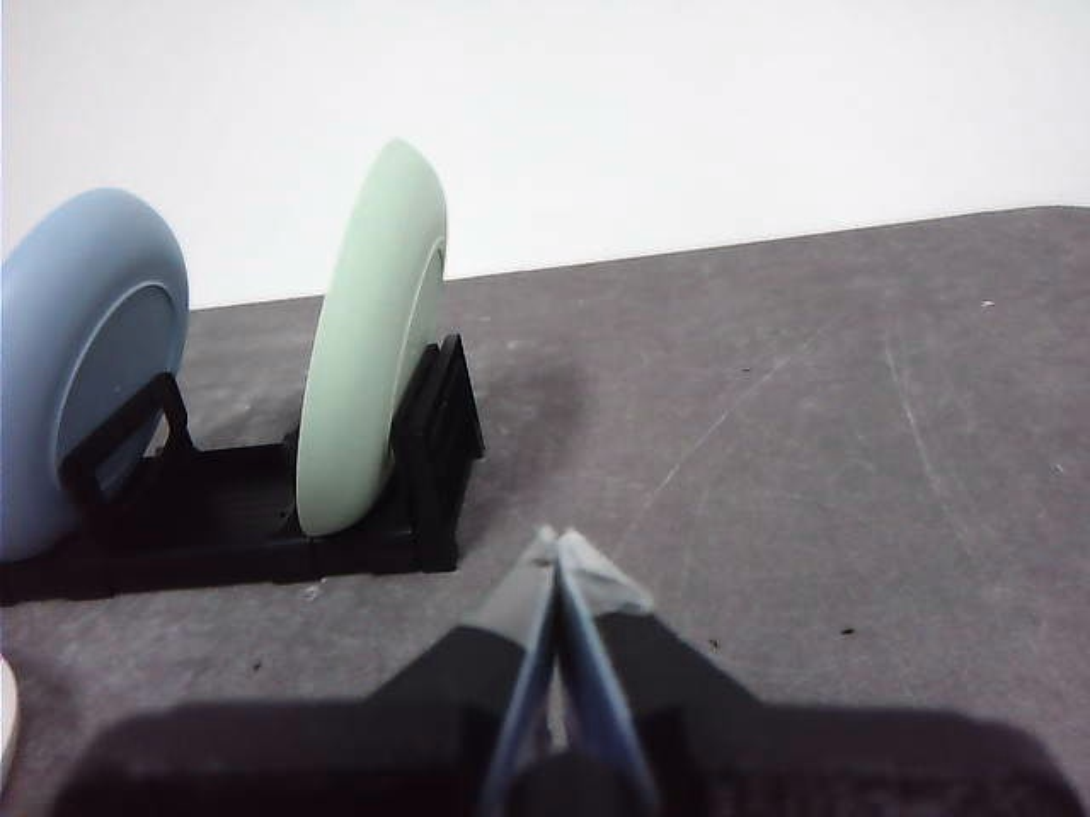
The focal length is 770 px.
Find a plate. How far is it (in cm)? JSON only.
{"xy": [380, 310], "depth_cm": 30.9}
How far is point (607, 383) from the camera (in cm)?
53.1
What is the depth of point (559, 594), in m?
0.112
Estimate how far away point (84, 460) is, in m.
0.373
